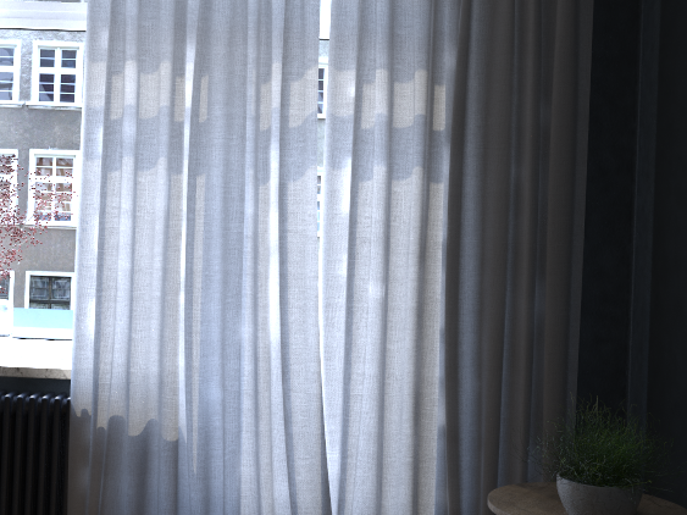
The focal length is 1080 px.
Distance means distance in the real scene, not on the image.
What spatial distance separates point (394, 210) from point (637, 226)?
3.09 feet

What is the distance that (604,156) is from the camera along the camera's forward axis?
13.6 feet

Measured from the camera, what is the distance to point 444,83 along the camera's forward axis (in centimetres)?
389

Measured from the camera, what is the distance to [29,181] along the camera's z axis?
13.9 ft

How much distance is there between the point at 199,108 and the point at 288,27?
43cm

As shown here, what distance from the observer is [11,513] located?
159 inches

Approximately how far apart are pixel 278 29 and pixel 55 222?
1.20m

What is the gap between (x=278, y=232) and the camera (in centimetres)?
386

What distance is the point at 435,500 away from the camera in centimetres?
394

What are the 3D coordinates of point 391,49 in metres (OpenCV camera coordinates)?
(0.17, -0.75, 3.89)

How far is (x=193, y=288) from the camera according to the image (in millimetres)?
3850

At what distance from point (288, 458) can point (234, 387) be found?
313mm

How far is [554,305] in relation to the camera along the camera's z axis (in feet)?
12.9

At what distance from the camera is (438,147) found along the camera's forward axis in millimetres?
3894

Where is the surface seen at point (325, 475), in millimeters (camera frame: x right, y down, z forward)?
(-69, 779, 3927)

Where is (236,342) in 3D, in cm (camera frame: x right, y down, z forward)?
(-38, 30, 385)

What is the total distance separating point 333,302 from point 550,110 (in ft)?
3.43

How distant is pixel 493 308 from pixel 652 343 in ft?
1.86
